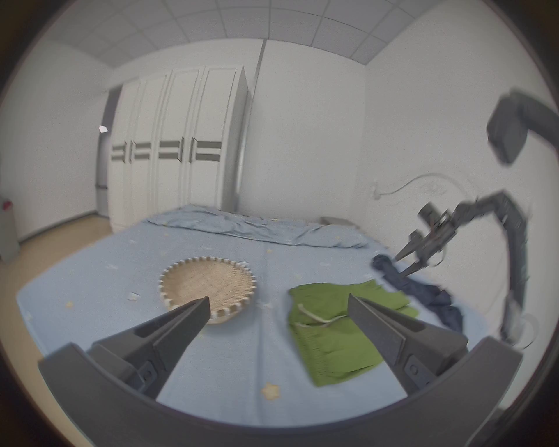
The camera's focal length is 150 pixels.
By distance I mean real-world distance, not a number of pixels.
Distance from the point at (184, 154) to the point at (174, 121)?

About 37.8 centimeters

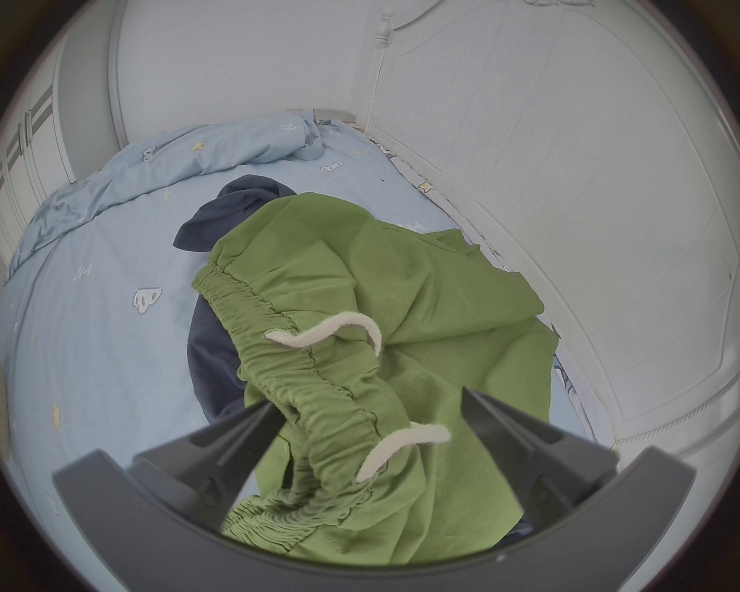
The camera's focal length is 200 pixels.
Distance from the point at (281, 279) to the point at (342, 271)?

About 4.6 centimeters

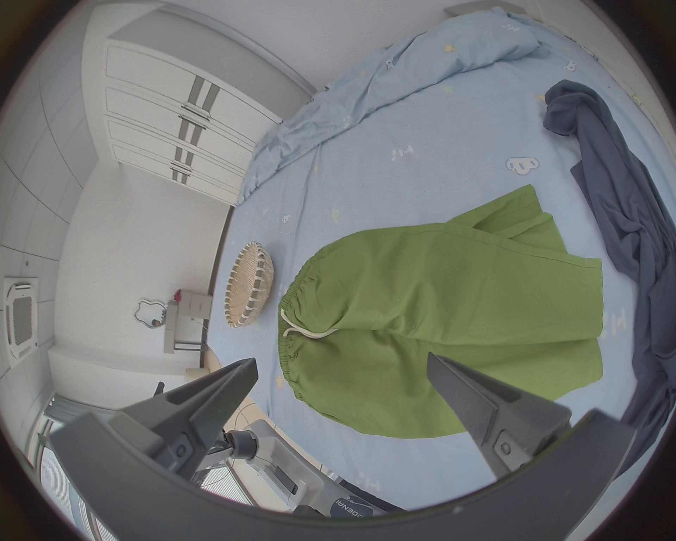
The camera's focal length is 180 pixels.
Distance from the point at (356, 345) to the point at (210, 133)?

About 171.5 centimeters

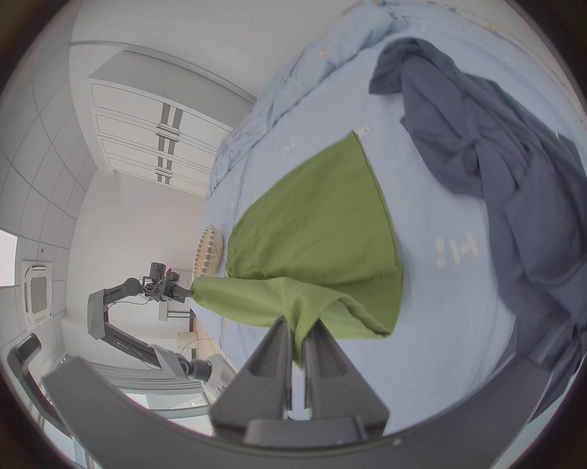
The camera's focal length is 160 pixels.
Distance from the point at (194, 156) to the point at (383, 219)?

About 193.8 centimeters

